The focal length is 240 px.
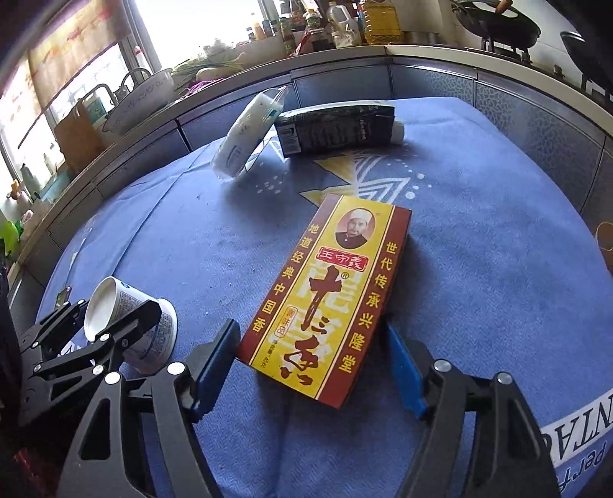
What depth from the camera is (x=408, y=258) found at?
5.55 inches

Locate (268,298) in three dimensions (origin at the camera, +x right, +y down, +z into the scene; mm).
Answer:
(-21, 19, 120)

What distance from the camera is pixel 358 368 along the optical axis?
0.092 m

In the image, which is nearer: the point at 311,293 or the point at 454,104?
the point at 311,293

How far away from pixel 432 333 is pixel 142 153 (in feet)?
2.753

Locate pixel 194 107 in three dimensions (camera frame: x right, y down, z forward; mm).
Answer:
(-346, -463, 540)

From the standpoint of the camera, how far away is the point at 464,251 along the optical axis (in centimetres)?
12.9

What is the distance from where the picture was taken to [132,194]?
40.2 centimetres

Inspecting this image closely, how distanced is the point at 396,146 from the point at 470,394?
227 millimetres

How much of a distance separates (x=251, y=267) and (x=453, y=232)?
0.147 m

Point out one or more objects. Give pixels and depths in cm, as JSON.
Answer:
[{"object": "yellow spice box", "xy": [326, 295], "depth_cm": 11.3}]

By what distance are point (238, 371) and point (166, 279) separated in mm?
123

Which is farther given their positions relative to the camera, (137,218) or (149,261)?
(137,218)

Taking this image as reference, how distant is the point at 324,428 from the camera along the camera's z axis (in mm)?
96

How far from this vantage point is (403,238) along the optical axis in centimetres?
12.0

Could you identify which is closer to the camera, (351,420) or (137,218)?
(351,420)

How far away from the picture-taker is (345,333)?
3.97 inches

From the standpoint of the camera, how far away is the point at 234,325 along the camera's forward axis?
108mm
